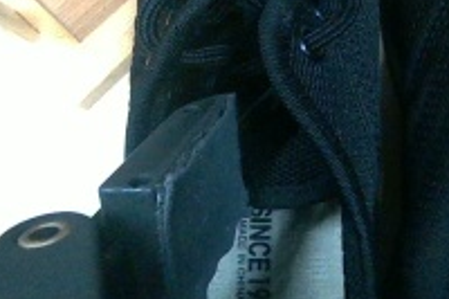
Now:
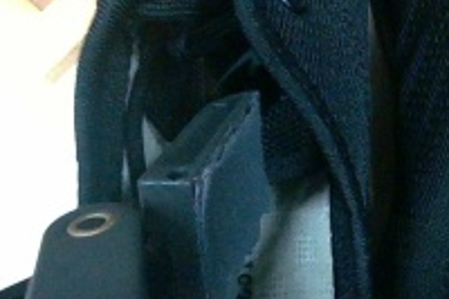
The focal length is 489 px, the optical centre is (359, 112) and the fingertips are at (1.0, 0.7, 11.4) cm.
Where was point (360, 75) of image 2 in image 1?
[371, 111]
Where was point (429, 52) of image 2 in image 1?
[434, 90]
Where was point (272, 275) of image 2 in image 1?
[289, 290]
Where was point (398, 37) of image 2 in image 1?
[407, 72]
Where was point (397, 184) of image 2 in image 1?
[404, 211]
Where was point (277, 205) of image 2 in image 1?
[293, 226]
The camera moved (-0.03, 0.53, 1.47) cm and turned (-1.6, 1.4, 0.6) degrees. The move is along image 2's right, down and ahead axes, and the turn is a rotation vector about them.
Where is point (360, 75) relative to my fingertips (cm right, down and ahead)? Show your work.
Same point in image 1: (371, 111)
Lens distortion: small
With the camera's turn undone = (371, 111) rotated by (1.6, -1.4, -0.6) degrees = (359, 97)
Parallax in y = 97 - 75 = 22 px
Pixels from centre = 97 - 112 = -15 px
Depth = (focal length * move down - pixels from centre * move ahead) / parallax = (489 * 0.53 - (-15) * 1.47) / 22 = (259.17 - (-22.05)) / 22 = 281.22 / 22 = 12.8 cm
Right of the camera = (x - centre x) * depth / focal length = (360 - 359) * 12.8 / 489 = 0.0 cm
Down from the camera = (y - centre y) * depth / focal length = (75 - 112) * 12.8 / 489 = -1.0 cm
From the fingertips = (right, down, depth) - fingertips = (0.0, -1.0, 12.8) - (1.0, 0.7, 11.4) = (-1.0, -1.7, 1.4) cm
Would closing now pinch that exact spot? no
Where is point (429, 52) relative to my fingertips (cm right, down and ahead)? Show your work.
Same point in image 1: (434, 90)
Lens distortion: small
With the camera's turn undone = (434, 90) rotated by (1.6, -1.4, -0.6) degrees = (422, 76)
Parallax in y = 76 - 52 = 24 px
Pixels from centre = 76 - 112 = -36 px
Depth = (focal length * move down - pixels from centre * move ahead) / parallax = (489 * 0.53 - (-36) * 1.47) / 24 = (259.17 - (-52.92)) / 24 = 312.09 / 24 = 13.0 cm
Right of the camera = (x - centre x) * depth / focal length = (429 - 359) * 13.0 / 489 = 1.9 cm
Down from the camera = (y - centre y) * depth / focal length = (52 - 112) * 13.0 / 489 = -1.6 cm
From the fingertips = (right, down, depth) - fingertips = (1.9, -1.6, 13.0) - (1.0, 0.7, 11.4) = (0.9, -2.3, 1.6) cm
Would closing now pinch that exact spot? no
